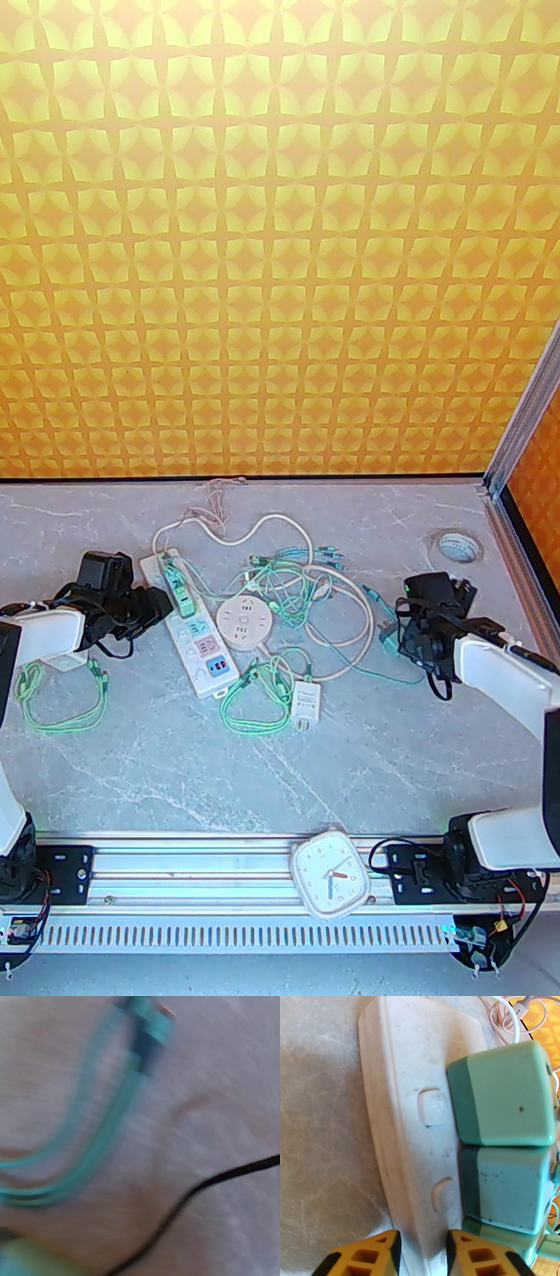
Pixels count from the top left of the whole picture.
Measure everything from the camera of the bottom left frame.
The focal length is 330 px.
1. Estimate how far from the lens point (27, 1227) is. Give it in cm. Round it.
That's 13 centimetres.
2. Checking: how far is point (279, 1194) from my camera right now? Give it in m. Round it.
Approximately 0.13 metres.
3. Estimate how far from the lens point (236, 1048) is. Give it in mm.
Looks like 148 millimetres.
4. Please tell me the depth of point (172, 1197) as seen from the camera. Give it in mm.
That's 134 millimetres.
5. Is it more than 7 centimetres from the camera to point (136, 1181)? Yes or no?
Yes.
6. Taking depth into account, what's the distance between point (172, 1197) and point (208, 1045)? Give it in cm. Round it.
Around 7 centimetres.
